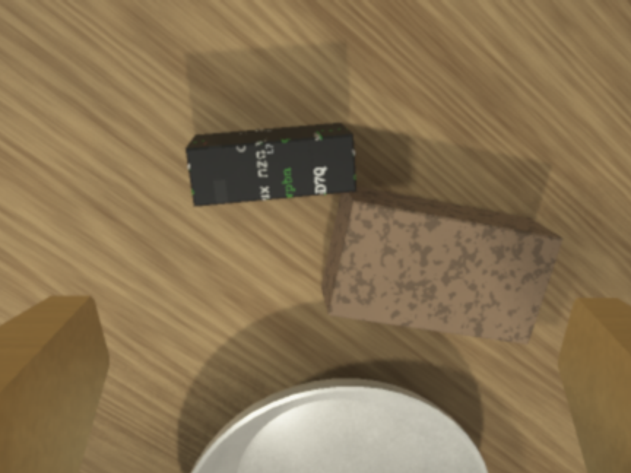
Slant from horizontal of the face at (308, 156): 0 deg
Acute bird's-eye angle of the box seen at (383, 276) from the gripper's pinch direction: 12 deg
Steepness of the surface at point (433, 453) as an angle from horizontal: 35 deg
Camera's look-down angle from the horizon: 73 deg
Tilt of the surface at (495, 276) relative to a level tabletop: 0 deg
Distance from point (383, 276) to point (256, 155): 7 cm
